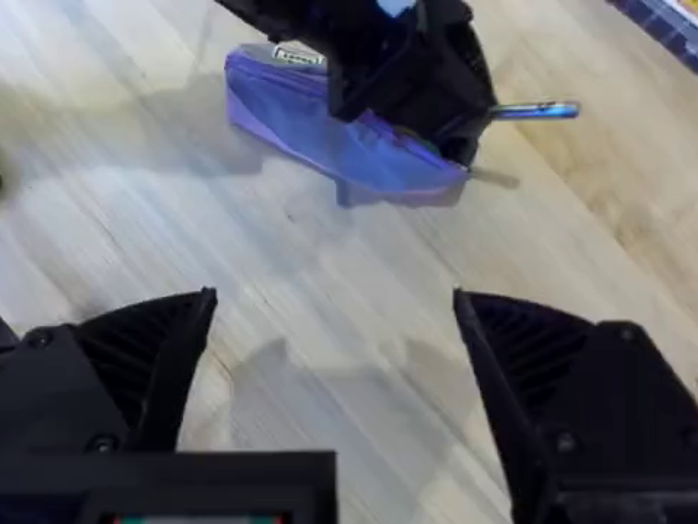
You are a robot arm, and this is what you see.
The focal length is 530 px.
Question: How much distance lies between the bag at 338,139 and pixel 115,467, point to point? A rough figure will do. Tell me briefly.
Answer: Close to 343 mm.

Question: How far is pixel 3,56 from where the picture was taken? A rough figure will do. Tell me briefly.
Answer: About 457 mm.

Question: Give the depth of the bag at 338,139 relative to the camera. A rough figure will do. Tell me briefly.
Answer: Roughly 414 mm.

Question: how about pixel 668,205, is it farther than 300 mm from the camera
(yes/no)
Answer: yes

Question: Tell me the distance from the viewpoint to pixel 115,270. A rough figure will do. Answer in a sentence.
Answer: It's roughly 447 mm from the lens.

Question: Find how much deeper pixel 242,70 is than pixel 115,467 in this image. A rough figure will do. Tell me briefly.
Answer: About 301 mm.

